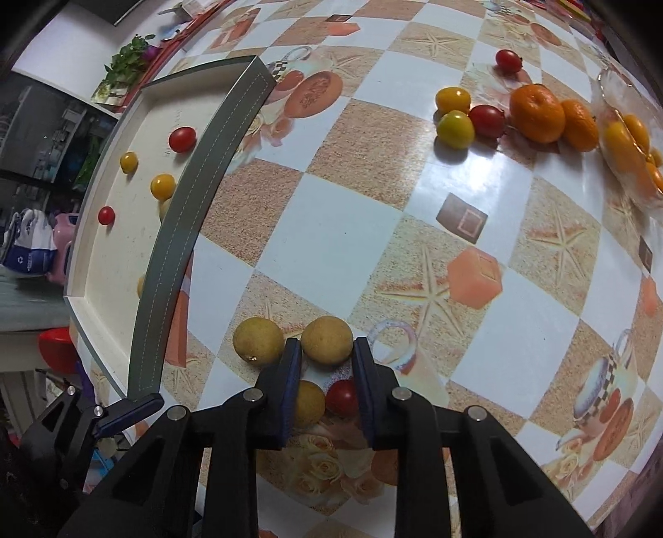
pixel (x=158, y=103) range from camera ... 20.7 centimeters
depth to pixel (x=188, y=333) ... 16.5 centimeters
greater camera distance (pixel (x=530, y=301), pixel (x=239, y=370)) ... pixel (x=239, y=370)
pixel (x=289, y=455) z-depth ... 13.5 centimeters
